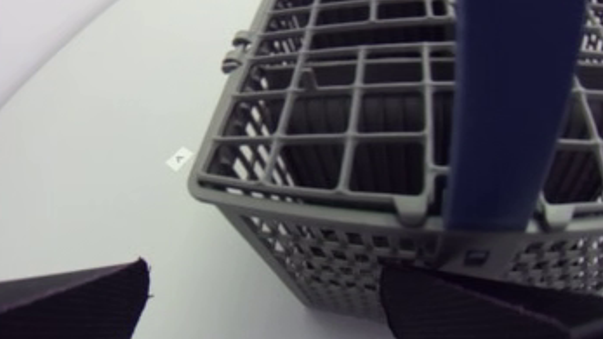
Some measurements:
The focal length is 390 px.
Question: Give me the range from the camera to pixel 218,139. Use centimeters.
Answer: 12 centimeters

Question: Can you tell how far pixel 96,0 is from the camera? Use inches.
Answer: 20 inches

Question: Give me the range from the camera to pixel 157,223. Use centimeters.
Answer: 25 centimeters

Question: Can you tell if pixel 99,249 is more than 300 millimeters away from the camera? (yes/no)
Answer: no

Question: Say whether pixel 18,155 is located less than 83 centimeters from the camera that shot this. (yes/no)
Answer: yes

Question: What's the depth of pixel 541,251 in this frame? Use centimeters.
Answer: 9 centimeters

